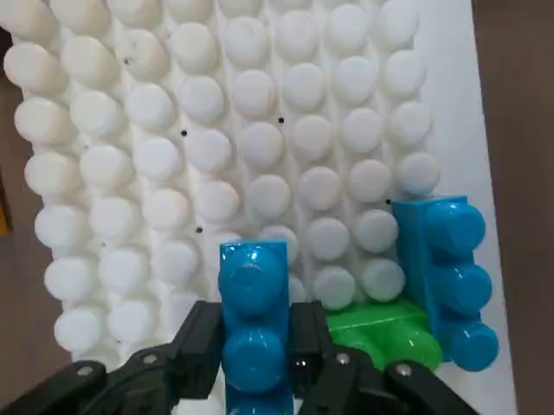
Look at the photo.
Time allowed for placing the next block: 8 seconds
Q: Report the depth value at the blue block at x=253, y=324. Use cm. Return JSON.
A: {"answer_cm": 12.6}
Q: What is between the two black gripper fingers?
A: A blue studded block is between the gripper fingers.
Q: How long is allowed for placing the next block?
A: 8 seconds
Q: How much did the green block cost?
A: The photo doesn't show a price, so I can't tell what it cost.
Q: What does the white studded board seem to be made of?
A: It seems to be made of plastic.
